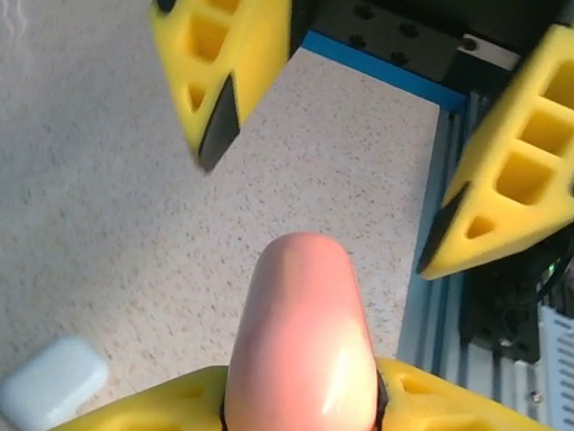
distance from camera to the spot at (481, 347)? Tell me briefly.
Around 42.9cm.

Let me check the distance from the spot at (515, 9) to the white charging case at pixel (54, 381). Tell me briefly.
Somewhere around 30.6cm.

Let me check the distance from the spot at (481, 347) to the spot at (17, 5). Tell me briefly.
Close to 60.3cm.

Tell me if the white charging case at pixel (54, 381) is farther away than the spot at (4, 161). Write 1 for yes and 0 for no.
0

If I'm looking through this camera, how far away is the spot at (146, 63)? Tell me briefly.
Around 56.4cm.

Tell me if the spot at (566, 374) is beyond 100cm from the camera. Write 1 for yes and 0 for no.
0

